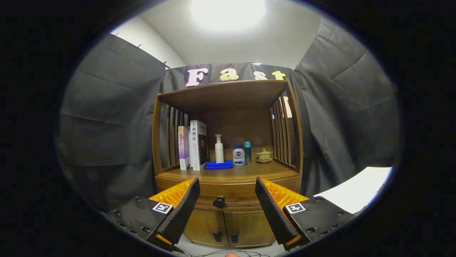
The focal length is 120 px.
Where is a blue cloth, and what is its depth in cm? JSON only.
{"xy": [225, 165], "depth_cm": 55.0}
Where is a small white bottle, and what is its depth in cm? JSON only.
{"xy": [219, 145], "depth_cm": 62.1}
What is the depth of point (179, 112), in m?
0.626
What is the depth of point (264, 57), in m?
2.162
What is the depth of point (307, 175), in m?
0.967
